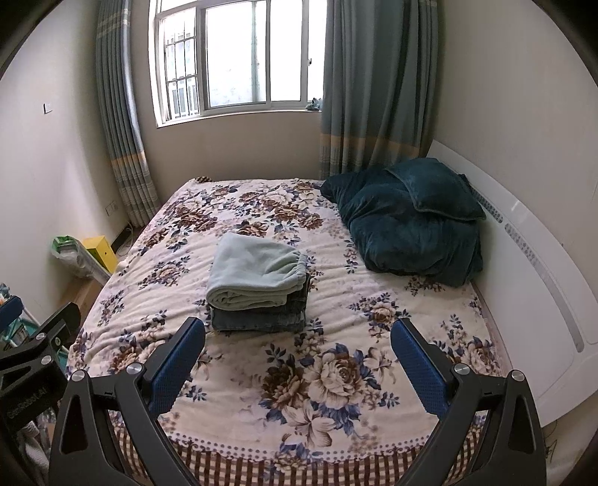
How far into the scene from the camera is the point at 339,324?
777 millimetres

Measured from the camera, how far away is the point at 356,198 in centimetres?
113.5

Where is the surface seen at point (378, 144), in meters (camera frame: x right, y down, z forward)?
(0.602, -0.829, 1.539)

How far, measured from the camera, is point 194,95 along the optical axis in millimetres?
1512

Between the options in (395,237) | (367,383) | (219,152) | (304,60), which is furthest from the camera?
(219,152)

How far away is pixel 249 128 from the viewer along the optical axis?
1562 millimetres

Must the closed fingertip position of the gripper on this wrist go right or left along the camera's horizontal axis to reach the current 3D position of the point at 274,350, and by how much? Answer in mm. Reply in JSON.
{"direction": "left", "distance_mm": 83}

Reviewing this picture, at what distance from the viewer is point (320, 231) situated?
1.16 metres

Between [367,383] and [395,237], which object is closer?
[367,383]

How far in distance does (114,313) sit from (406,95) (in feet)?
7.15

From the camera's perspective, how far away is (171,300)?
81.1cm

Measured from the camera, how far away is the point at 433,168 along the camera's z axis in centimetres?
106.2

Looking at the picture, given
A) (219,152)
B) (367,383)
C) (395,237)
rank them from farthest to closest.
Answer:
(219,152) > (395,237) > (367,383)

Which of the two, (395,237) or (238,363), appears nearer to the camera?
(238,363)

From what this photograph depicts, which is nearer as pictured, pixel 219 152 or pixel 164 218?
pixel 164 218

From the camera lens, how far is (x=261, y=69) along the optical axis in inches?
53.39

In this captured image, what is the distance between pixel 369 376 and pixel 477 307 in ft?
2.08

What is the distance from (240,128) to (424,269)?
1.59m

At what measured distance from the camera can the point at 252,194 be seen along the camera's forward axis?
1444 millimetres

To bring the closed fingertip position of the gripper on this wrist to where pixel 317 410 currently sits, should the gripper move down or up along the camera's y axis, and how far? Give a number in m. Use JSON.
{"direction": "down", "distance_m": 0.415}

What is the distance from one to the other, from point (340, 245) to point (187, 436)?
1000mm

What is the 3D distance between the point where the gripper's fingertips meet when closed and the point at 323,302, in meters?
0.74

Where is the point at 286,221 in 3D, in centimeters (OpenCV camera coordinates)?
(-6.7, -16.8, 122.1)

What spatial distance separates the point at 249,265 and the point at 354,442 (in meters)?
0.62

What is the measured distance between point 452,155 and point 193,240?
1.67m

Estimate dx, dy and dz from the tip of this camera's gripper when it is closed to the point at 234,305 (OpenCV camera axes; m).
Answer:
(-0.195, 0.119, 0.523)

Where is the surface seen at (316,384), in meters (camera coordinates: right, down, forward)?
(0.051, 0.398, 0.613)
